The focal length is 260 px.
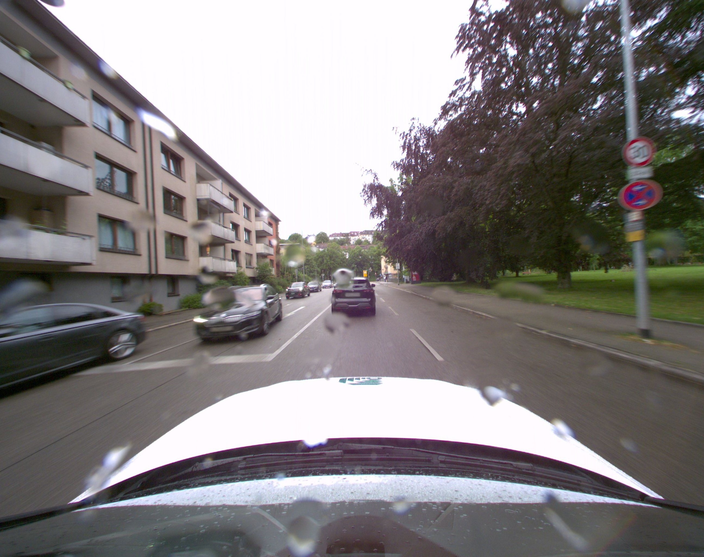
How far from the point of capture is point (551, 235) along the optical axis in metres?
16.4

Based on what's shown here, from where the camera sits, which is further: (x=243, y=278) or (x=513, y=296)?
(x=243, y=278)

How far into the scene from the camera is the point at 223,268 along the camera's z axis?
21807 millimetres

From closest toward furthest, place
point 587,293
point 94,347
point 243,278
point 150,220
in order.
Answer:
point 94,347
point 587,293
point 150,220
point 243,278

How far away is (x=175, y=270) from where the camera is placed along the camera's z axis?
17070 millimetres

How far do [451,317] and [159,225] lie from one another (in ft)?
56.0

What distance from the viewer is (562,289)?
14.8 metres

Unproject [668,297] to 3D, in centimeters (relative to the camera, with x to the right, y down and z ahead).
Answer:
(1144, 75, 969)

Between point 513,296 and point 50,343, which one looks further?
point 513,296

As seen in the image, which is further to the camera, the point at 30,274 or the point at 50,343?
the point at 30,274

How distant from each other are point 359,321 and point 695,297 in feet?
40.0

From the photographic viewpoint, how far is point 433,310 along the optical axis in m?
12.1

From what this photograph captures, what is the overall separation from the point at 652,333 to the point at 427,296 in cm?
1362

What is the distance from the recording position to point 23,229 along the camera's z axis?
9.91 meters

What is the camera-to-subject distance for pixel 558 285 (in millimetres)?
15850

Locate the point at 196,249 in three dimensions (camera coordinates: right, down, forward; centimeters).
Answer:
(-1194, -199, 1961)

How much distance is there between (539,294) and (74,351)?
16940 millimetres

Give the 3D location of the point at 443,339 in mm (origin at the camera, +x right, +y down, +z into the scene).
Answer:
(2130, 1521, 6478)

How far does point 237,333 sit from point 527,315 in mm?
9302

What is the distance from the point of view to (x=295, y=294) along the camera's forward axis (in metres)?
24.4

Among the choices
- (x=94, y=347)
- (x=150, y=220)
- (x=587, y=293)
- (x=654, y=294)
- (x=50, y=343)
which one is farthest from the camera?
(x=150, y=220)

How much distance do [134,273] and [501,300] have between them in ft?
61.8

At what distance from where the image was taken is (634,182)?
545 cm
